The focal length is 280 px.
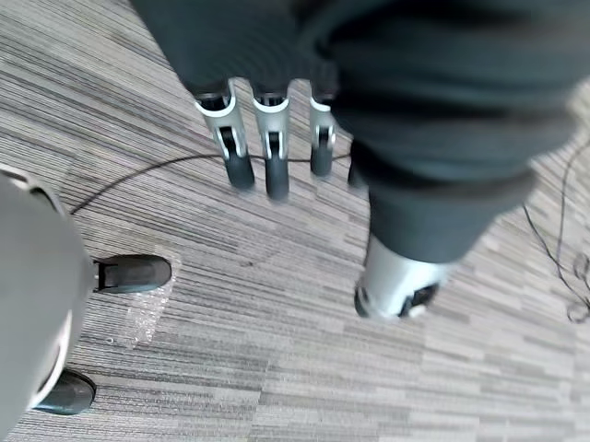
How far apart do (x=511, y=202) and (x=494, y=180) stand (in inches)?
0.63

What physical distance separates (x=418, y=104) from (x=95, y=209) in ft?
1.96

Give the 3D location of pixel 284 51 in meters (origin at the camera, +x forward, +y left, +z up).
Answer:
(0.076, 0.005, 0.047)

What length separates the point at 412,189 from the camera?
0.12 metres

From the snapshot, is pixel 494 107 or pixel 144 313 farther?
pixel 144 313

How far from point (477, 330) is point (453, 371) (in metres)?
0.17

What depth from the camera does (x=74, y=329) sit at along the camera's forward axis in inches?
9.71

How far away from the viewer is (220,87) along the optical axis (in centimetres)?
9.2

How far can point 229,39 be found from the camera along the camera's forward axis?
68 millimetres

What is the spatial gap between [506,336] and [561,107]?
1.23 m

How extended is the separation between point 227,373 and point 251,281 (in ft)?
0.65

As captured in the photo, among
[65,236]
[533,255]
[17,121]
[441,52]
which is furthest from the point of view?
[533,255]

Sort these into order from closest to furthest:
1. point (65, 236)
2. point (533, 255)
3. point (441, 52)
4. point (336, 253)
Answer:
point (441, 52) < point (65, 236) < point (336, 253) < point (533, 255)

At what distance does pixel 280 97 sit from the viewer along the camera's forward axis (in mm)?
118

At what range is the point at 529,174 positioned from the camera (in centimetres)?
12.1

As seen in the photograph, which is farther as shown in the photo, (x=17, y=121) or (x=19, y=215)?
(x=17, y=121)

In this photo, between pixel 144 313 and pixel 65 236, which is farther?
pixel 144 313

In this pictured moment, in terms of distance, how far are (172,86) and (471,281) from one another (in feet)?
3.42

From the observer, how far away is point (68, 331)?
0.23 m

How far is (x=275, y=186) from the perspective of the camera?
0.19 m

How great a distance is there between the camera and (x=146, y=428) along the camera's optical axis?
535 millimetres

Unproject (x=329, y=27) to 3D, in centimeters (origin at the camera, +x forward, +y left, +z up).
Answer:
(7.2, -0.7, 5.1)

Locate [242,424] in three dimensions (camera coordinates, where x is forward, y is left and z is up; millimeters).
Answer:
(613, 131, -423)
